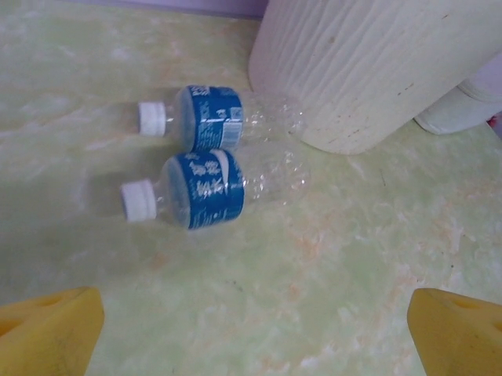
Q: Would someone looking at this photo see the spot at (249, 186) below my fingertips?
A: no
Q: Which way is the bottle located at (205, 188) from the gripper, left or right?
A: left
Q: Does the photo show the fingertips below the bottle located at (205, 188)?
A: yes
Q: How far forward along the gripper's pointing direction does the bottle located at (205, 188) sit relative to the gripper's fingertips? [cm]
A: about 13.1 centimeters
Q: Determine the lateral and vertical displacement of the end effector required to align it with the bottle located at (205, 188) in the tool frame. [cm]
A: left 3.8 centimeters and down 4.0 centimeters
